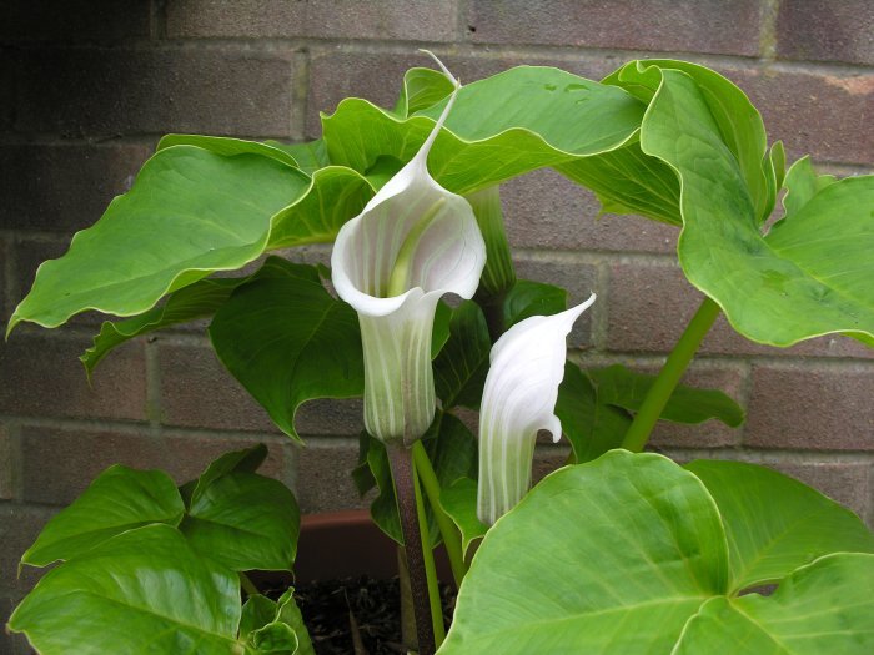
the white hooded flower at (x=406, y=286) depth ... 64.8 centimetres.
width of the white hooded flower at (x=406, y=286) in scene ... 7.1 centimetres.
sensor-to-large green leaf at (x=490, y=126) distance ... 63.1 centimetres.
the white hooded flower at (x=406, y=286) overall length ... 19.0 centimetres.
